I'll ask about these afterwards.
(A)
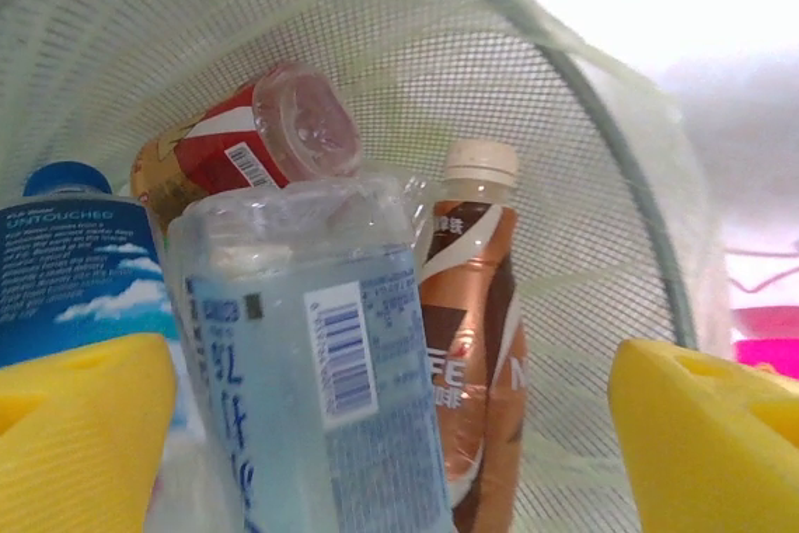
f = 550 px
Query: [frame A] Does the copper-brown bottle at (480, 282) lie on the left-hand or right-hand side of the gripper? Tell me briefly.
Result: Right, no doubt.
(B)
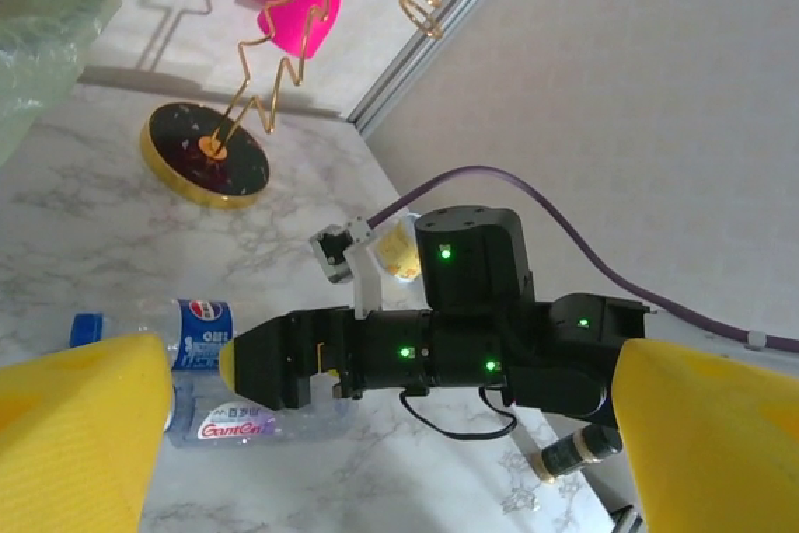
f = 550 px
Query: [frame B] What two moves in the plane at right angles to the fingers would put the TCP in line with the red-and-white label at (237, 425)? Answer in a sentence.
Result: Move 11.6 cm to the left and 27.9 cm down to align with the red-and-white label at (237, 425).
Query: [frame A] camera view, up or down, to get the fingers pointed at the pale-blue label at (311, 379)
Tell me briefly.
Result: Down, toward the pale-blue label at (311, 379).
